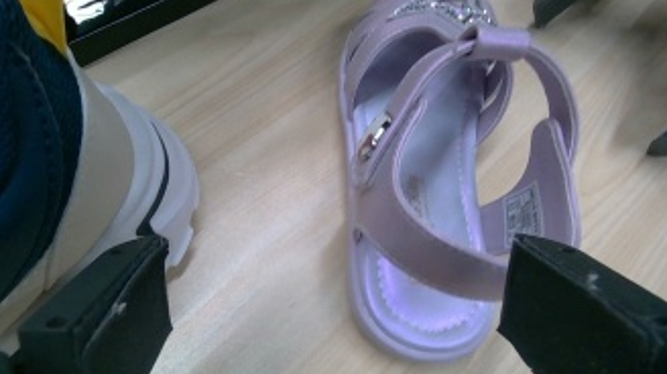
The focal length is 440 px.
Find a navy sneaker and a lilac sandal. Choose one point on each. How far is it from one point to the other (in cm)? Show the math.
Navy sneaker: at (25, 171), depth ≈ 8.6 cm
Lilac sandal: at (432, 53), depth ≈ 13.2 cm
Offset across the image ≈ 10.3 cm
Depth offset = 13.2 - 8.6 = 4.6 cm
Total distance = √(offset across the image² + depth offset²) = √(10.3² + 4.6²) = 11.3 cm
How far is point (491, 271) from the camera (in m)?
0.115
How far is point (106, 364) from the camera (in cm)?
6.8
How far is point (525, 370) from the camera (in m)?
0.161
